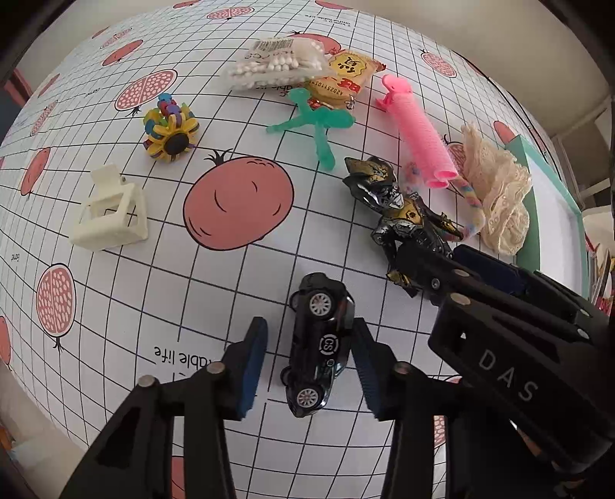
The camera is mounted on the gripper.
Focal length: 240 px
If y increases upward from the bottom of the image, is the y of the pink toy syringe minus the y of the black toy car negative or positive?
positive
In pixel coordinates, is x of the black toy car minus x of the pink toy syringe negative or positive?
negative
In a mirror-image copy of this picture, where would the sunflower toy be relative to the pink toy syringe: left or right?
right
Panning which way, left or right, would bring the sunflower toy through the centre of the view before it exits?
left
